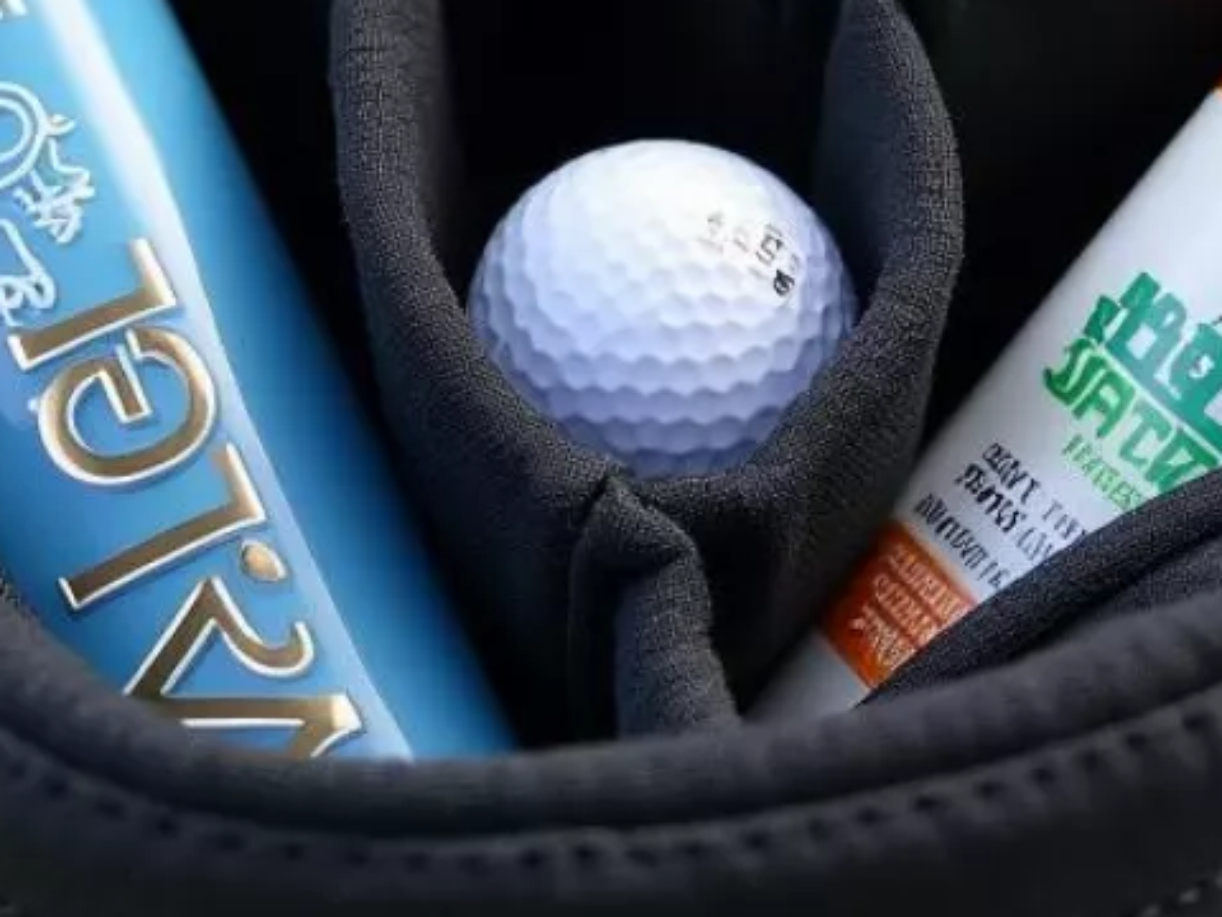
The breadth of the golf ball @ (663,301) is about 42 mm.
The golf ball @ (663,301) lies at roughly 546 mm from the camera.
